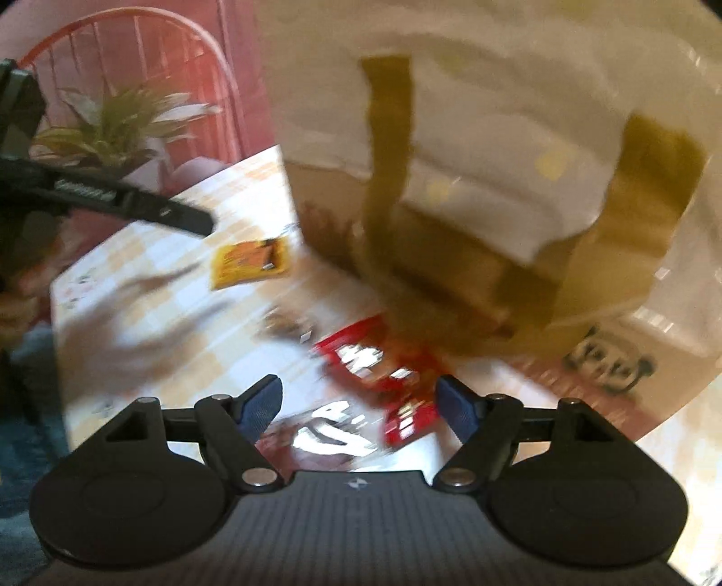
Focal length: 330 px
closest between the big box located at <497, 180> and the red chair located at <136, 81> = big box
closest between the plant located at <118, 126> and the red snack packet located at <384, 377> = red snack packet
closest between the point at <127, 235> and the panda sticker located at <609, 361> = panda sticker located at <609, 361>
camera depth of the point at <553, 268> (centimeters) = 11.1
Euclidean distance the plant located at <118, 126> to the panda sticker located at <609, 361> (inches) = 21.1
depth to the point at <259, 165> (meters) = 0.419
